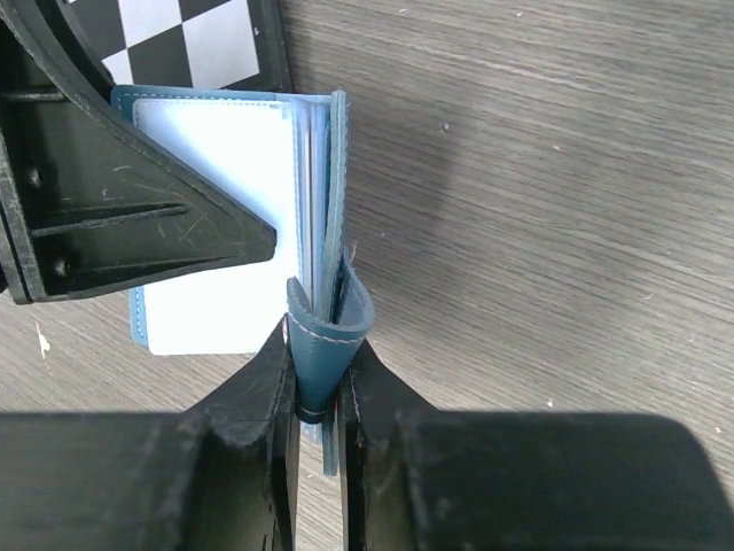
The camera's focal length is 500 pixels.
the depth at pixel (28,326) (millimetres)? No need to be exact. 310 mm
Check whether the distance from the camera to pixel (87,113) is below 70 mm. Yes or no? no
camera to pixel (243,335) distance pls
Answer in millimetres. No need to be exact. 170 mm
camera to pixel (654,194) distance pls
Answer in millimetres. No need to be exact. 190 mm
